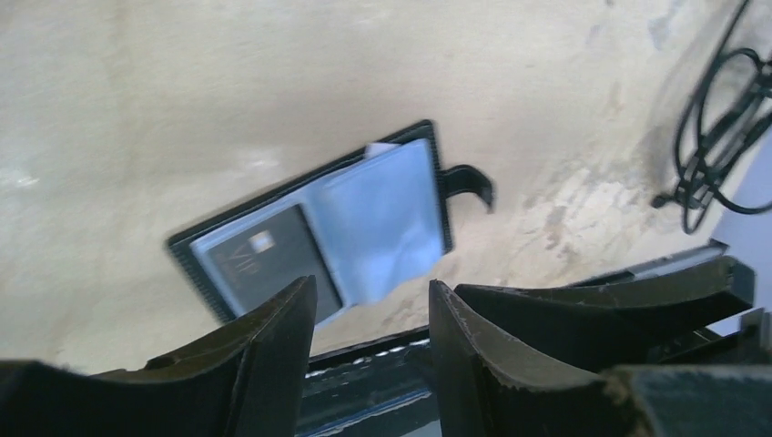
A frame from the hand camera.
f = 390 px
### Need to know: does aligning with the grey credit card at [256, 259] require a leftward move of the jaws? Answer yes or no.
Yes

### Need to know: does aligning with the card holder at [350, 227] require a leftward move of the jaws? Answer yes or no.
Yes

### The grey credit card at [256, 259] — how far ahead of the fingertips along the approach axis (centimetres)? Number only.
4.3

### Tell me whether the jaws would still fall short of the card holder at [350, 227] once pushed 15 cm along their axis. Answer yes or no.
No

